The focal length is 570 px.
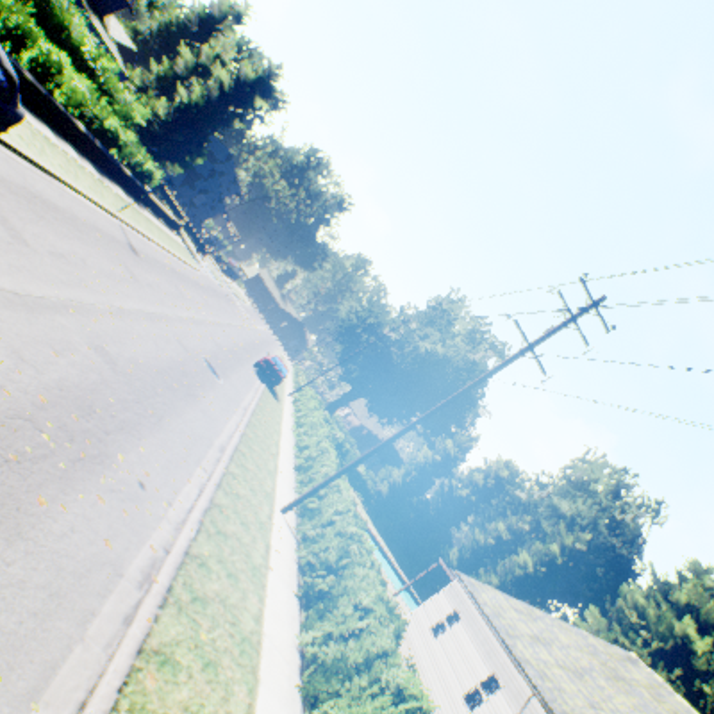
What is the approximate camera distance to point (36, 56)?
21.3 metres

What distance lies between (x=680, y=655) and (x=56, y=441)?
52359 millimetres

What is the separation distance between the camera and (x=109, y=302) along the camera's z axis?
14431 millimetres

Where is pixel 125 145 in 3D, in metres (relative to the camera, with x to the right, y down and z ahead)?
(-10.23, -9.51, 28.39)

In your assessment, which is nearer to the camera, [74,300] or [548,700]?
[74,300]

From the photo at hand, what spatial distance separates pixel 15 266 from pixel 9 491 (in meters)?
5.43

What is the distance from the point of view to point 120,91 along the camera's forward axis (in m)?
28.9

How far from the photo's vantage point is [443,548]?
51.6m

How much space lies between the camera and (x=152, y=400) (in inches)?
493

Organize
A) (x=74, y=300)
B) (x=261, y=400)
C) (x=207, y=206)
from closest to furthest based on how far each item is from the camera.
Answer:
(x=74, y=300), (x=261, y=400), (x=207, y=206)

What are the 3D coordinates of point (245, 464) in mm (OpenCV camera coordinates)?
(-2956, 3039, 16222)

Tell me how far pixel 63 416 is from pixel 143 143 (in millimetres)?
54960

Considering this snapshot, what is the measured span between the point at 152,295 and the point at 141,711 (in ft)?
53.8

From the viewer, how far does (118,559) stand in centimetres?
712

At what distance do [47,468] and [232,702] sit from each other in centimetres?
353

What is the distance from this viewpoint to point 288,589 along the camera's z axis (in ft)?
40.3

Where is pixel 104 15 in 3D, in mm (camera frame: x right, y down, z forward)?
(-20784, -28721, 53648)

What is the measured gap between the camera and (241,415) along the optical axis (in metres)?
21.8

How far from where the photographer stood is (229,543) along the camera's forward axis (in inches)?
422

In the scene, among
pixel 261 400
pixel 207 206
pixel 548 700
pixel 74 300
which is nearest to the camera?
pixel 74 300

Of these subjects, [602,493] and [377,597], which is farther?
[602,493]

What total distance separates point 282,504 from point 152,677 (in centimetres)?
1176

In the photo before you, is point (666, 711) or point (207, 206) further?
point (207, 206)
